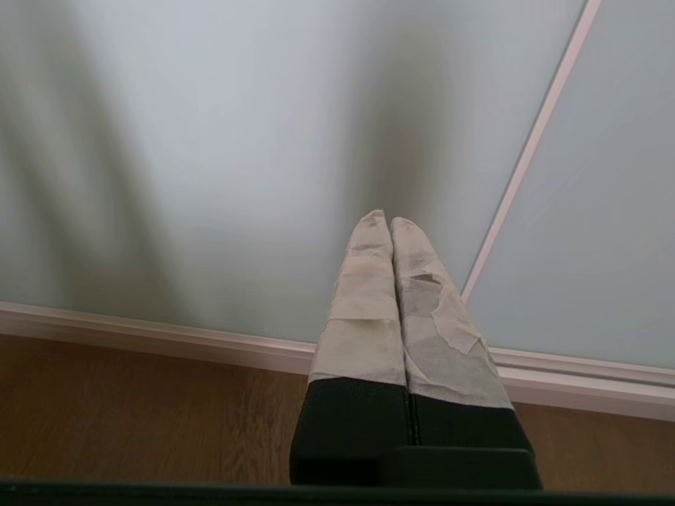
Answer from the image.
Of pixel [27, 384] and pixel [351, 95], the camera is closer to pixel [351, 95].
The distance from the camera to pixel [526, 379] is 76 centimetres.
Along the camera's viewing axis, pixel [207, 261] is 65 centimetres out.
